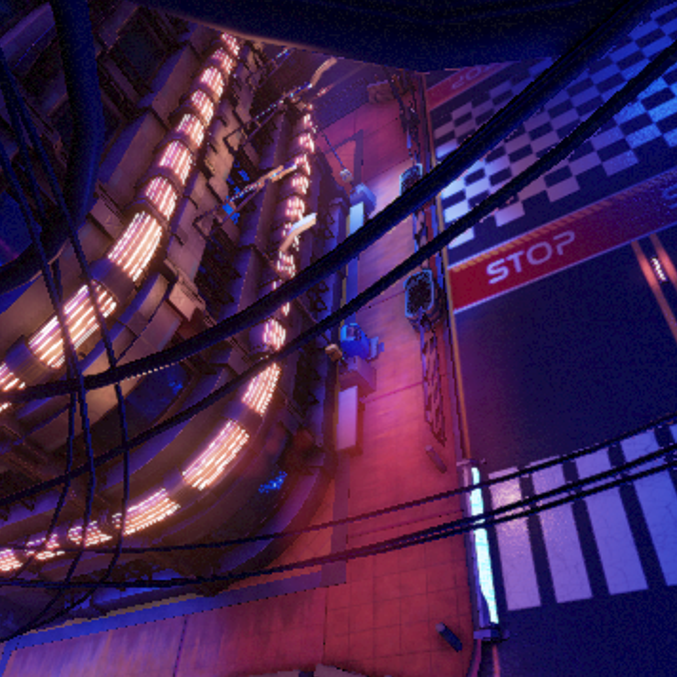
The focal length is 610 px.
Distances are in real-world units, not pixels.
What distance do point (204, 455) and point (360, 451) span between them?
5.65 metres

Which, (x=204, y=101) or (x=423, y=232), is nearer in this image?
(x=204, y=101)

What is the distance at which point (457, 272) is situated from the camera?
22.8 metres

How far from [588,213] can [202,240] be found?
41.3ft

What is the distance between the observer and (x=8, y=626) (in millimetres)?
20444

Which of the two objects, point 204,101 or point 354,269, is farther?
point 354,269

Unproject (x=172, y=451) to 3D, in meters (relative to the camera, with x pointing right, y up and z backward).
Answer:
(-4.10, -2.80, -14.35)

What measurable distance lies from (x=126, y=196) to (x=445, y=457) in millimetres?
10476

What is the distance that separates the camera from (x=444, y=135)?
102 ft

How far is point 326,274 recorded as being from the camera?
8.10ft

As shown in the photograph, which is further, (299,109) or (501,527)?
(299,109)

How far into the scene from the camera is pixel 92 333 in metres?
13.0

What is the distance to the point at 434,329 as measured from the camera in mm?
20910

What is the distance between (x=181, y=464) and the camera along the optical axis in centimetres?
1452

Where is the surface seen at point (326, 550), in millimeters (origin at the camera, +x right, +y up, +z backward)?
(-362, -5993, -16395)

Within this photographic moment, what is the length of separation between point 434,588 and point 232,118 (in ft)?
54.3

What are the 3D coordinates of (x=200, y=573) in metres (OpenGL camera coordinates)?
(-4.12, -7.00, -16.94)

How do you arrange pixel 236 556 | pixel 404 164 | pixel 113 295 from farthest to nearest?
pixel 404 164, pixel 236 556, pixel 113 295

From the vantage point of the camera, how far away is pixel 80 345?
42.4 feet

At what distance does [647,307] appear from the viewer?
1738 centimetres

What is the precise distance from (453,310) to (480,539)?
353 inches

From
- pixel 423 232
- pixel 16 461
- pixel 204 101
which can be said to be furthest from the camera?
pixel 423 232

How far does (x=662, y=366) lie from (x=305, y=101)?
1756 cm
